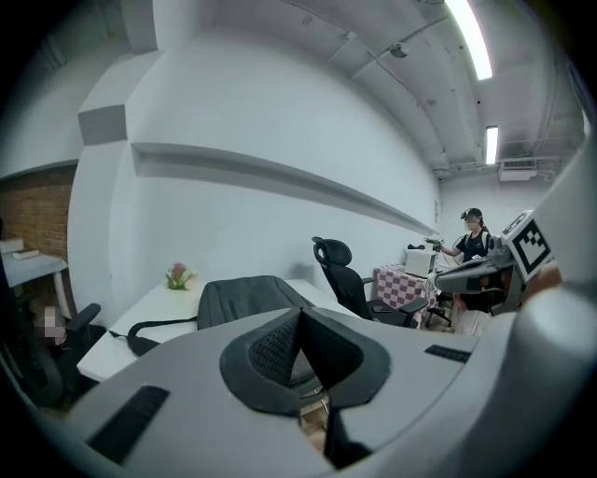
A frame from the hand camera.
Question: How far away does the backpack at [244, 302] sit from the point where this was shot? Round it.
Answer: 41 cm

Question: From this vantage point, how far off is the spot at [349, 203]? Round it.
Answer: 133 cm

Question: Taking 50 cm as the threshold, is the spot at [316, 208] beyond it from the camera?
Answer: Yes

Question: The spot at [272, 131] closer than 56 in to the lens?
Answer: Yes

